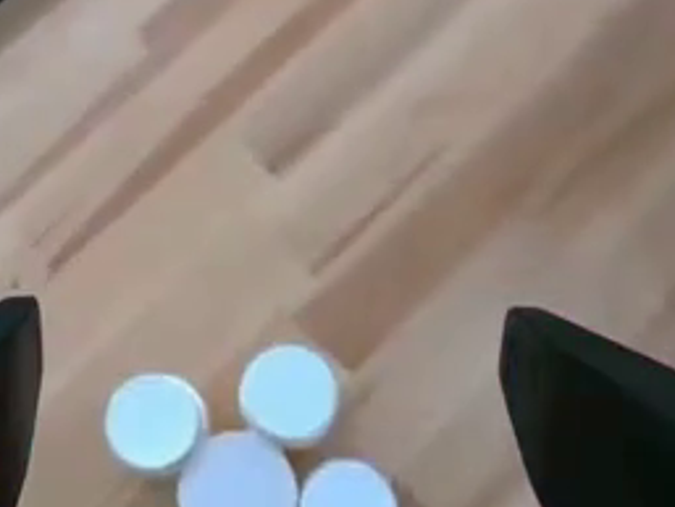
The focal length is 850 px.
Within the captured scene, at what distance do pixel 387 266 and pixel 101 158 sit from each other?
154 mm

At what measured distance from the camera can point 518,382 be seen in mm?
109

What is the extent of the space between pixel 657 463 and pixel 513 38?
0.402m

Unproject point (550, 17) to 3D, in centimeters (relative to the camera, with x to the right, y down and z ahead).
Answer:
(11.0, -12.5, 46.2)

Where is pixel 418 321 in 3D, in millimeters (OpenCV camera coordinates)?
(36, 32, 414)

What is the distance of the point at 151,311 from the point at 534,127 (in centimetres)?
21.3

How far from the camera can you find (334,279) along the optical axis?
416 millimetres

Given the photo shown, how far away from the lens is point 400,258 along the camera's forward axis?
422 millimetres

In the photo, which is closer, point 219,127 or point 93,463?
point 93,463

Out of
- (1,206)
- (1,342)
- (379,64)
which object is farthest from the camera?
(379,64)

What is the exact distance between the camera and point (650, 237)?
43.3cm

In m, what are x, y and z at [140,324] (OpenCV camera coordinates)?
(-0.095, 0.034, 0.403)

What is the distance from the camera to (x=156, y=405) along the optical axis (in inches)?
12.81

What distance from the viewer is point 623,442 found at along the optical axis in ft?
0.289

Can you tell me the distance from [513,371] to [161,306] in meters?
0.315

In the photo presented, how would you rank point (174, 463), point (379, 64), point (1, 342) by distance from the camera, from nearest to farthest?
point (1, 342) < point (174, 463) < point (379, 64)

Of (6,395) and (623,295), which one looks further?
(623,295)

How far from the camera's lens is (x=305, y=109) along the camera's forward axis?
43.9 centimetres

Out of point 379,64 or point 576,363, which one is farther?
point 379,64

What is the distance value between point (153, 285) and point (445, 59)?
19.1 cm

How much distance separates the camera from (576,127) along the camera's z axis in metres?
0.446

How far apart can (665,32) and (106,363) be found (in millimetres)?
332

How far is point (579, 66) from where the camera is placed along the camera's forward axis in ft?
1.495
